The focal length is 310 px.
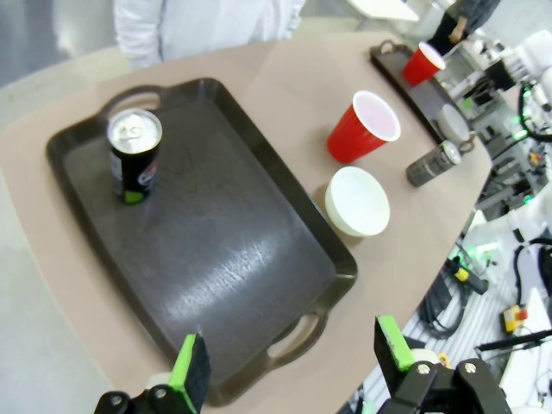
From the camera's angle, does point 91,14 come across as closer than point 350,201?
No

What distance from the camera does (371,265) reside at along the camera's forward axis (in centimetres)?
50.2

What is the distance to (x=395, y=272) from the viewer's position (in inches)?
20.26

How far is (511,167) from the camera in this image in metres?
2.387

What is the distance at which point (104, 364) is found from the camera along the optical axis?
0.287m

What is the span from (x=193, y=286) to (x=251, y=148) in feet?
0.734

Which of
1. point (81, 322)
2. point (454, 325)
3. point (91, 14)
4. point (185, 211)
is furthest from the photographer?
point (91, 14)

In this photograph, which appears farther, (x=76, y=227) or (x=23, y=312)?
(x=23, y=312)

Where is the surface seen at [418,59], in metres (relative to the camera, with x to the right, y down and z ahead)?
(0.427, -0.442, 0.749)

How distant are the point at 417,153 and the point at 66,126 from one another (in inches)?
28.03

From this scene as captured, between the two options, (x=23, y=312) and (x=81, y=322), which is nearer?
(x=81, y=322)

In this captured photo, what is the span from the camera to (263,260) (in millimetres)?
416

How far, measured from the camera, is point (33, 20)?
1.211 meters

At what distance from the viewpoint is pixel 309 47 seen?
68.0cm

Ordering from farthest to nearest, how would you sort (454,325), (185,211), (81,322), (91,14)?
(91,14) → (454,325) → (185,211) → (81,322)

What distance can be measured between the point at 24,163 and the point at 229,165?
0.290 meters

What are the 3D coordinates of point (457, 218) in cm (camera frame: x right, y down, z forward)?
(44.8, 1.1, 65.4)

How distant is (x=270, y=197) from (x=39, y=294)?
104.4 centimetres

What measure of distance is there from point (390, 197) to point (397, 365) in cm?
53.1

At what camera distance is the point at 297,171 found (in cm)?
51.2

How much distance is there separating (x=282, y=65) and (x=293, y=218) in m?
0.354

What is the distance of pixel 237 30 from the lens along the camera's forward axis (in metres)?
0.584

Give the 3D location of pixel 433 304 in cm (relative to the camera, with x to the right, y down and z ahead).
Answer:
(42.7, 23.5, 71.6)
